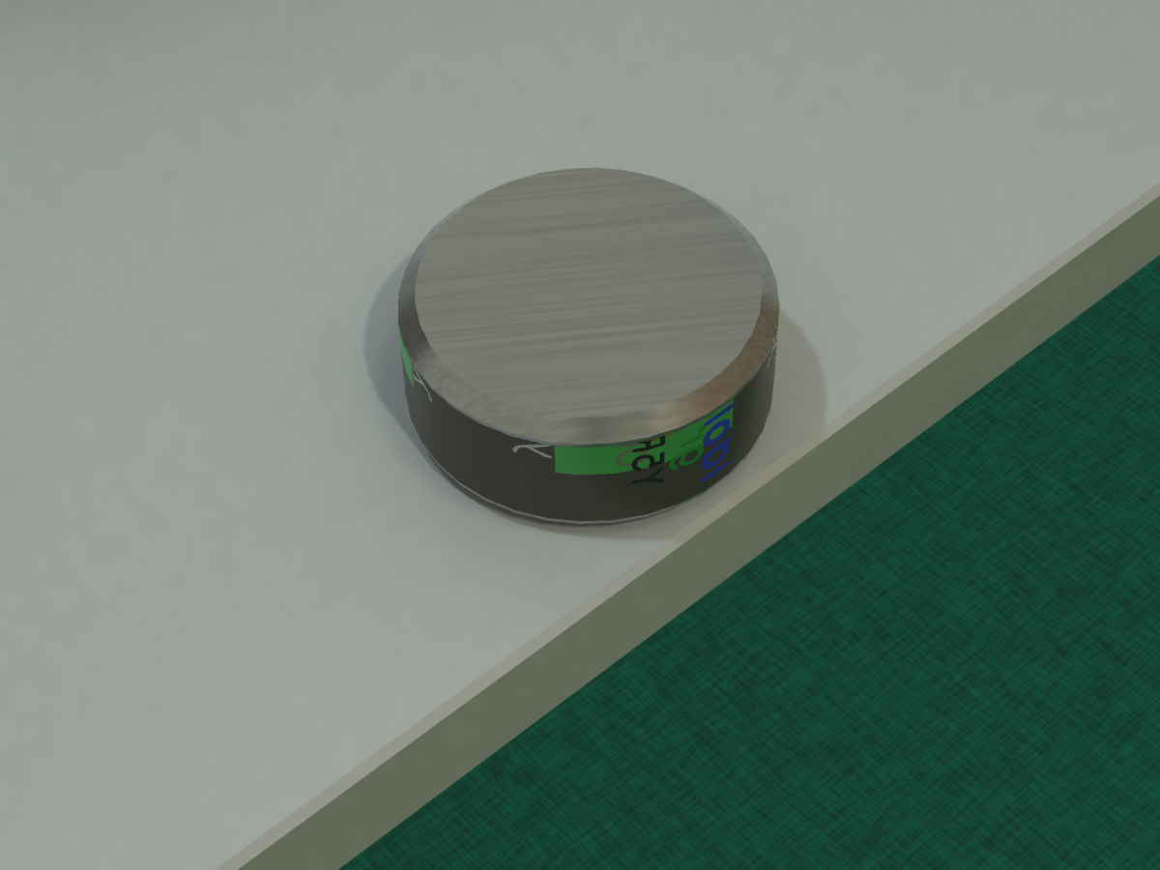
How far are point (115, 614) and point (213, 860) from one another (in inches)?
2.62

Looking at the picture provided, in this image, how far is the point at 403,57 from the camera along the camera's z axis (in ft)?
2.03

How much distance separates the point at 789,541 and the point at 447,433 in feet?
3.02

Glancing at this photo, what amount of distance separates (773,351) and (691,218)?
0.04 m

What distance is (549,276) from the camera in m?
0.52

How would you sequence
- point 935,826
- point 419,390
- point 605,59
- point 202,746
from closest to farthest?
point 202,746
point 419,390
point 605,59
point 935,826

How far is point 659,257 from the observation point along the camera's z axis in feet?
1.71

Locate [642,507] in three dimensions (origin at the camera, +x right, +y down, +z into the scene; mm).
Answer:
(14, 16, 509)

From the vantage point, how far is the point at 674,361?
1.641ft

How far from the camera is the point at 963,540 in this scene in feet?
4.63

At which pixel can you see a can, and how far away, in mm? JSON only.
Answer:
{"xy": [589, 344], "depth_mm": 504}

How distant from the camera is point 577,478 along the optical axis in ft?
1.64

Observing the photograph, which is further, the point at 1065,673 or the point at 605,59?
the point at 1065,673

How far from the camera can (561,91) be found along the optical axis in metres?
0.61

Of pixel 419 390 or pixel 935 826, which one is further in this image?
pixel 935 826

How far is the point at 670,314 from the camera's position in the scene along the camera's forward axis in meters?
0.51

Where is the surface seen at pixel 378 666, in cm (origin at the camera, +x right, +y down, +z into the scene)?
(-4.3, 4.9, 49.2)

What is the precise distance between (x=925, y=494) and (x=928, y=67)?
0.84 metres
